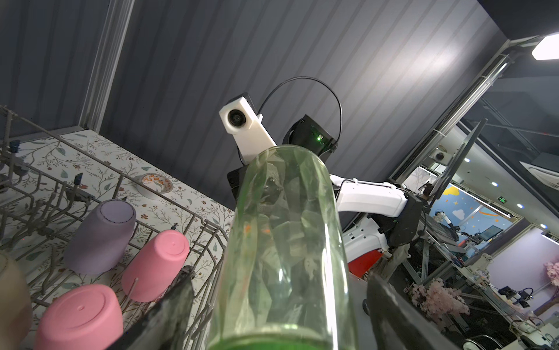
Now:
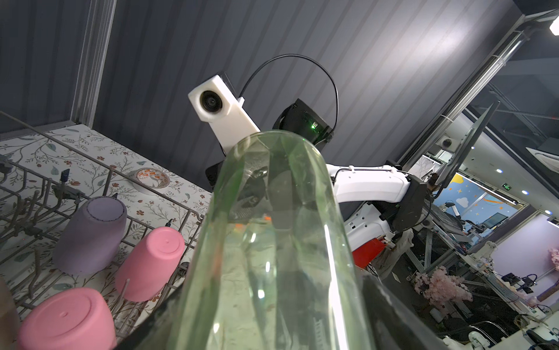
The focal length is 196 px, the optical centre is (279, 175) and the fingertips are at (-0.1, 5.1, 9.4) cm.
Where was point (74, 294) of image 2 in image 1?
[90, 290]
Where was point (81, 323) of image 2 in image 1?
[96, 317]
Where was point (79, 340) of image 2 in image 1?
[94, 332]
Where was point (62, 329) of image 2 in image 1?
[79, 321]
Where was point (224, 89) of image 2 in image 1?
[248, 108]
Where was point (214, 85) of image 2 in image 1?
[240, 104]
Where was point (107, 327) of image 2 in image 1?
[118, 322]
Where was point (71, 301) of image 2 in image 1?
[87, 296]
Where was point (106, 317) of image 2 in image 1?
[118, 312]
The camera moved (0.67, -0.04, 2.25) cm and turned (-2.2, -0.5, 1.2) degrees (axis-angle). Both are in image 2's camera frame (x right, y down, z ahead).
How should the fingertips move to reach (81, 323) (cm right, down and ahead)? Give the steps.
Same point in image 1: (96, 317)
Lens distortion: small
Without the rotation = (96, 317) rotated by (2.2, 0.5, -1.2) degrees = (107, 308)
Parallax in x = 107 - 81 = 26 px
Pixels from centre = 107 - 279 = -172 px
Depth = (focal length × move right - pixels from centre × move ahead) / parallax = (196 × 0.67 - (-172) × 2.25) / 26 = (131.32 - (-387)) / 26 = 518.32 / 26 = 19.9 cm
Right of the camera ≈ -20.2 cm
Down from the camera ≈ 14.1 cm
From the fingertips = (right, down, depth) - fingertips = (-20.2, 14.1, 19.9) - (-0.1, 5.1, 9.4) = (-20.1, 9.0, 10.5) cm
Is that point where the fingertips would close? no
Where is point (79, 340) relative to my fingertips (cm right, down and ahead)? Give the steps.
Same point in image 1: (94, 332)
Lens distortion: small
Without the rotation = (94, 332) rotated by (2.2, 0.5, -1.2) degrees = (106, 322)
Parallax in x = 106 - 79 = 27 px
Pixels from centre = 106 - 279 = -173 px
Depth = (focal length × move right - pixels from centre × move ahead) / parallax = (196 × 0.67 - (-173) × 2.25) / 27 = (131.32 - (-389.25)) / 27 = 520.57 / 27 = 19.3 cm
Right of the camera ≈ -19.8 cm
Down from the camera ≈ 15.2 cm
From the fingertips = (right, down, depth) - fingertips = (-19.8, 15.2, 19.3) - (-0.1, 5.1, 9.4) = (-19.7, 10.1, 9.9) cm
Is that point where the fingertips would close? no
